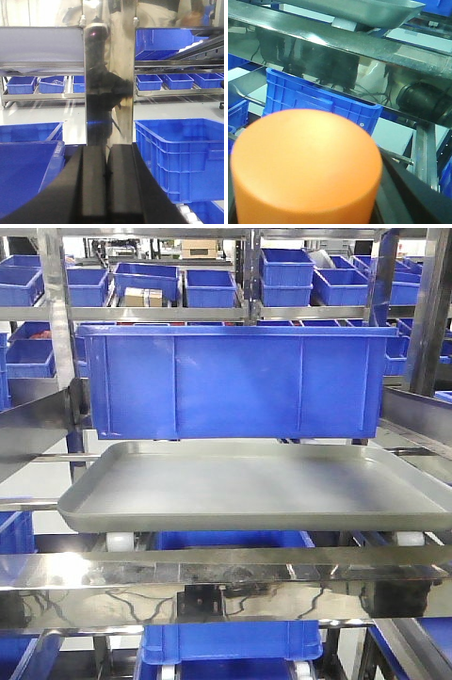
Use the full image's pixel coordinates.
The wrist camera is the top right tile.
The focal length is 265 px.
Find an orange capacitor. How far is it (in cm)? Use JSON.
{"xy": [306, 167], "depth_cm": 7.8}
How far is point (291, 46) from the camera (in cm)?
22.5
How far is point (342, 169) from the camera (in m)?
0.079
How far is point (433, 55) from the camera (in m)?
0.209
